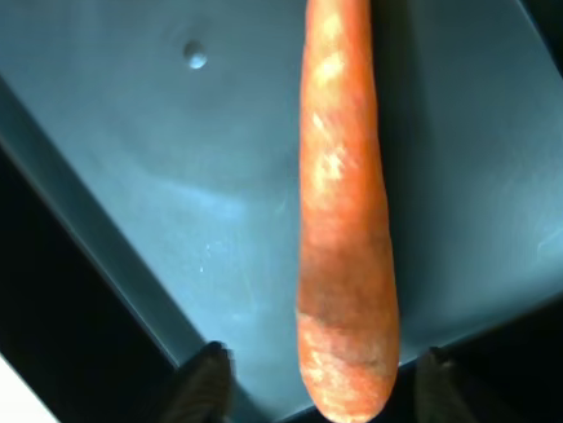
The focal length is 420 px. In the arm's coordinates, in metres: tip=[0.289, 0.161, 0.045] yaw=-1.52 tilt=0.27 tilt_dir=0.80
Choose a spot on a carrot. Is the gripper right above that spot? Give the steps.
Carrot: pixel (348, 307)
Going straight down, the gripper lands at: (333, 328)
Gap right in the picture ~ 0.004 m
Gap up in the picture ~ 0.006 m
Picture right, in the arm's axes = (cos(yaw), sin(yaw)) = (cos(-1.52), sin(-1.52)) = (0.051, -0.999)
Picture up, in the arm's axes = (-sin(yaw), cos(yaw)) = (0.999, 0.051)
Move = gap right * picture right + gap up * picture up = 0.004 * (0.051, -0.999) + 0.006 * (0.999, 0.051) = (0.006, -0.004) m
Goal = tip + move = (0.289, 0.161) + (0.006, -0.004) = (0.295, 0.157) m
Distance to move = sqrt(0.006**2 + (-0.004)**2) = 0.007 m
Lined up (within 0.02 m)? 0.007 < 0.02, so yes
